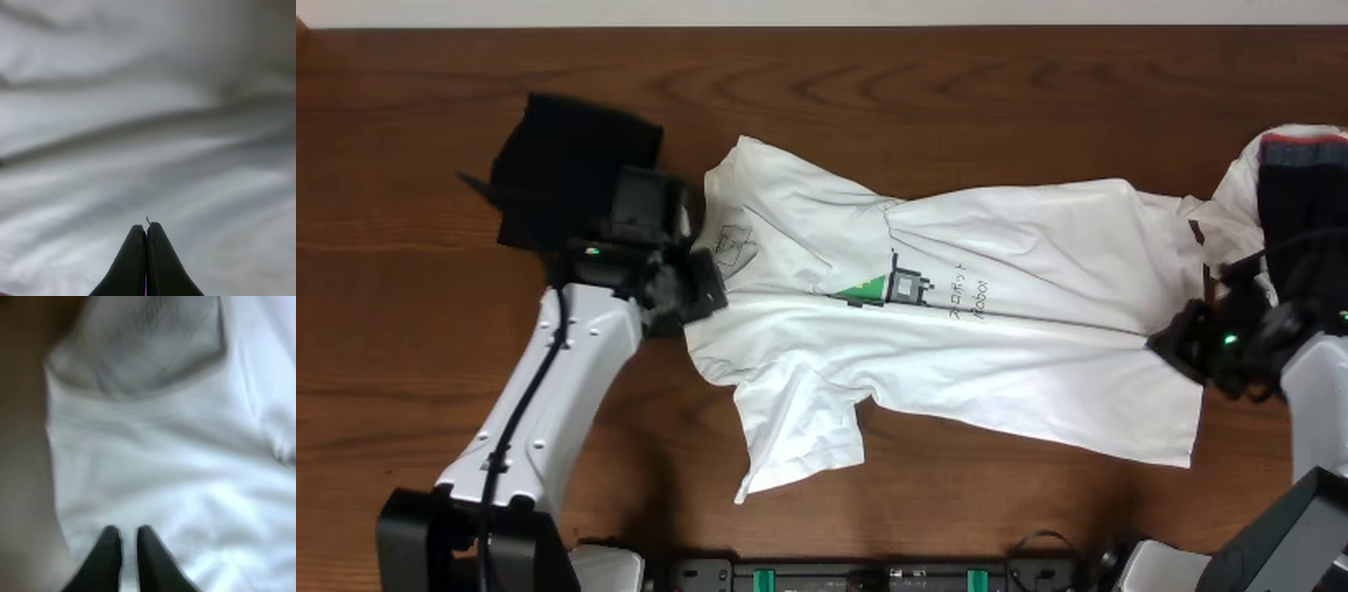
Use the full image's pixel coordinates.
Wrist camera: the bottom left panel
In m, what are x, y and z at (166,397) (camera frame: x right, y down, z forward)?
(0.012, -0.031, 0.180)

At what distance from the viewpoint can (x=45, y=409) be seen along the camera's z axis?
17.1 cm

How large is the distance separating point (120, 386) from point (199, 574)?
0.526 feet

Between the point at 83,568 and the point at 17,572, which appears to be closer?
the point at 83,568

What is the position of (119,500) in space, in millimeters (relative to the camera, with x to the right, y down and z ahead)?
(-20, 40, 187)

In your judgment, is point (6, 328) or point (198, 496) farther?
point (198, 496)

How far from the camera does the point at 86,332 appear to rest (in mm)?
167

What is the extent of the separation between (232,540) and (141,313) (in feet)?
0.60

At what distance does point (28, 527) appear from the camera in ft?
0.61

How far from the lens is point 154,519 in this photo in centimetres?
19.7

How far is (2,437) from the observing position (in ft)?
0.55

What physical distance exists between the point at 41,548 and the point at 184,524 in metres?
0.11

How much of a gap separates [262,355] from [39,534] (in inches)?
8.02

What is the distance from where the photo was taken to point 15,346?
0.16 metres

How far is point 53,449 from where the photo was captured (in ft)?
0.58

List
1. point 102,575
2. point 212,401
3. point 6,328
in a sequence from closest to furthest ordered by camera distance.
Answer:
point 102,575 < point 6,328 < point 212,401

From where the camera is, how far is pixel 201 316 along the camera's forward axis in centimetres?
17.8

